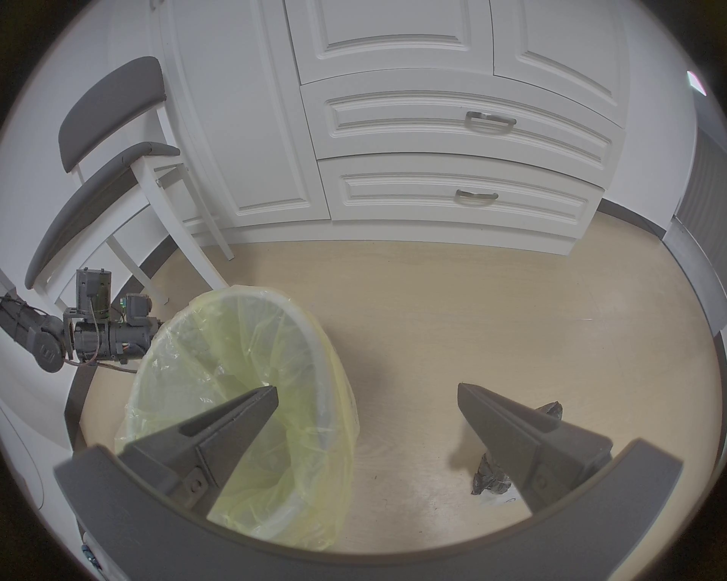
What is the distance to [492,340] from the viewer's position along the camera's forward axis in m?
0.354

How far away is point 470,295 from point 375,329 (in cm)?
24.1

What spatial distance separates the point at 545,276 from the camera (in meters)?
0.438

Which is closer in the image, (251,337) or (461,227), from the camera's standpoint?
(251,337)

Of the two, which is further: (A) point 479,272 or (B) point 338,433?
(A) point 479,272

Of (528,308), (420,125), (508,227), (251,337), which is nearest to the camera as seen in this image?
(251,337)

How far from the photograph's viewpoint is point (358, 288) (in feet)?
1.616

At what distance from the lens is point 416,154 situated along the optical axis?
1.260 ft

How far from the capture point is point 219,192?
0.532 meters

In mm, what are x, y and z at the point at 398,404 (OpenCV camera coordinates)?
(61, 196, 306)

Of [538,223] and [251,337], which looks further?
[538,223]

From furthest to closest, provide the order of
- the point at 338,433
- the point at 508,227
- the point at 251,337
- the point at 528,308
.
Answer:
1. the point at 508,227
2. the point at 528,308
3. the point at 251,337
4. the point at 338,433

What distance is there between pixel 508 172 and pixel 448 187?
6.11 inches

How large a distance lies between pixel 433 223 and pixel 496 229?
189 millimetres

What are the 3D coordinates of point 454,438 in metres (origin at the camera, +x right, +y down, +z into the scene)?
(0.147, 0.240, 0.254)

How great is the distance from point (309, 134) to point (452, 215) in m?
0.416

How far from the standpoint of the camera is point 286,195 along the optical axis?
525 millimetres

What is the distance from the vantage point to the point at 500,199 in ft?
1.356

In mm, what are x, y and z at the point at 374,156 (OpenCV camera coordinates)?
(25, -314, 406)

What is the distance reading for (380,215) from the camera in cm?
52.9

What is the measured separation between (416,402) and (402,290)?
10.03 inches

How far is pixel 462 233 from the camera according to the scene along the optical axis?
20.72 inches

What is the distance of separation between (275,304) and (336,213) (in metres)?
0.451
